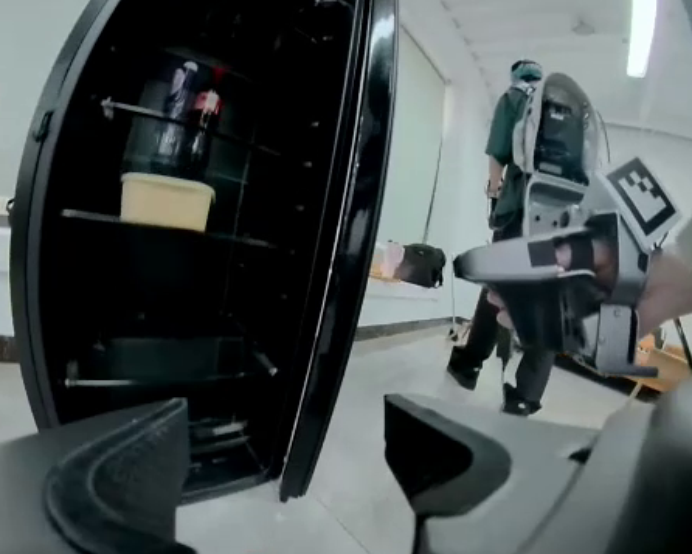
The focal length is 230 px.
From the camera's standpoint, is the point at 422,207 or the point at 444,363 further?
the point at 422,207

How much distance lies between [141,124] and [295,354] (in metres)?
0.537

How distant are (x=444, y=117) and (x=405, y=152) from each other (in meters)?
1.053

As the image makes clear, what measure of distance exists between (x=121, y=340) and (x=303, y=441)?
13.86 inches

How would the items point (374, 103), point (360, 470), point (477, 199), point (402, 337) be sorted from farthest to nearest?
1. point (477, 199)
2. point (402, 337)
3. point (360, 470)
4. point (374, 103)

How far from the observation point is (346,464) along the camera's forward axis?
1.561ft

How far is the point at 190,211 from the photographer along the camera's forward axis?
0.215 m

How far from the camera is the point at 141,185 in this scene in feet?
0.576

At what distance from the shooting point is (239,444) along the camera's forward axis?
36.4 centimetres

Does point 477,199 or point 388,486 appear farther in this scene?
point 477,199

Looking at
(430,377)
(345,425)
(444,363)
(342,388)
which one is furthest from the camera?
(444,363)

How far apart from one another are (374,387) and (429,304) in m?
1.361

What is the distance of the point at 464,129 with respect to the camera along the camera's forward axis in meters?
2.232

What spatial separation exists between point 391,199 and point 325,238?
1606 mm

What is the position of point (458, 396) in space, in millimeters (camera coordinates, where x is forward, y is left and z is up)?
(984, -531, -530)

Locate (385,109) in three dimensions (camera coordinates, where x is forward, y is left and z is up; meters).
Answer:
(0.294, -0.063, 0.231)

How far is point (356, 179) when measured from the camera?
30.0 cm

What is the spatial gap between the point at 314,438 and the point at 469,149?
2955 mm

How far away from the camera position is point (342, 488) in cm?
40.5

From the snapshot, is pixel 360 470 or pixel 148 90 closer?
pixel 148 90

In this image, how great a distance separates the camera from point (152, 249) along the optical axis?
388 mm

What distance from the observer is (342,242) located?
12.02 inches

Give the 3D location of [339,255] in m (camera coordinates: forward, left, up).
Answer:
(0.306, 0.009, 0.028)
